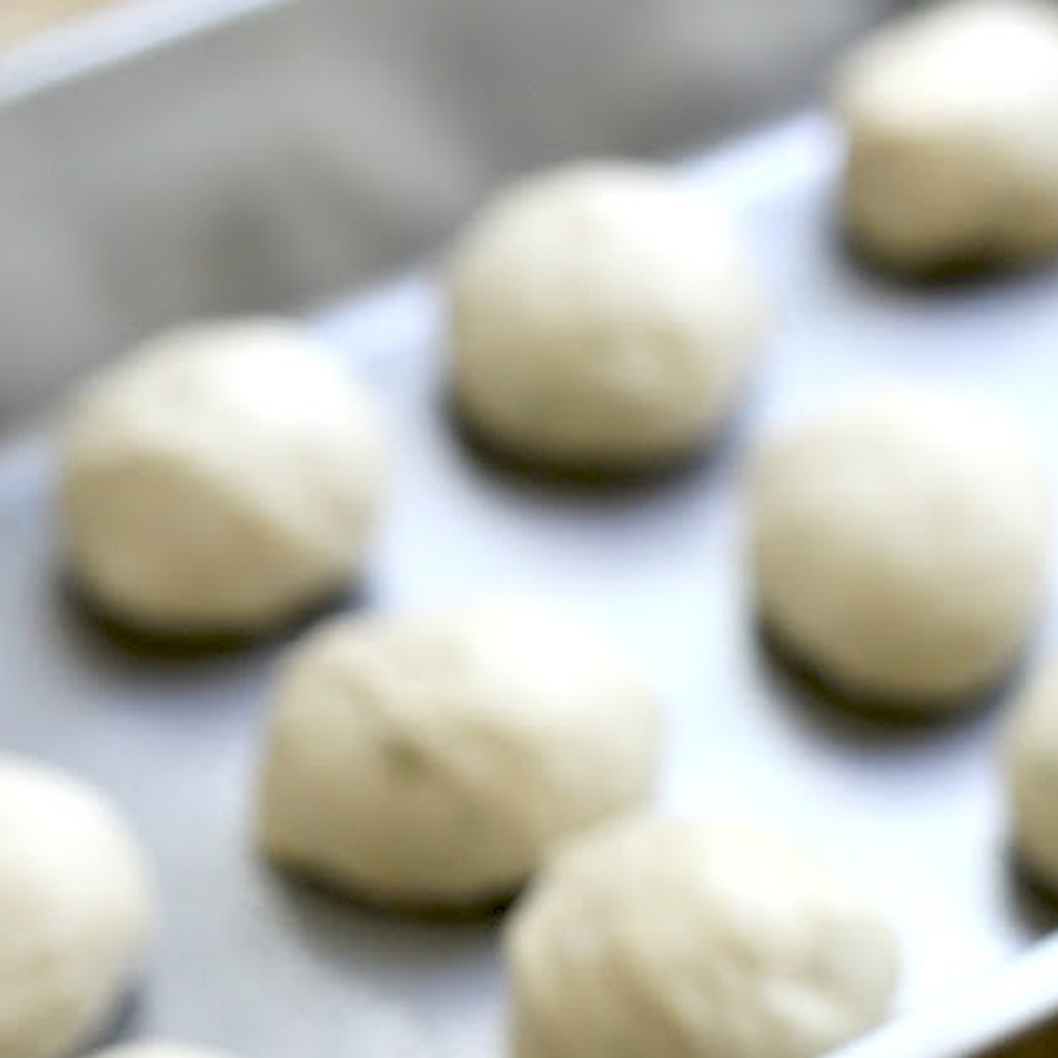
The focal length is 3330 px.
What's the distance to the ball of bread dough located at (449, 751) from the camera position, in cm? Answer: About 56.7 cm
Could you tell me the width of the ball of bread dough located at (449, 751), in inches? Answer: About 2.7 in
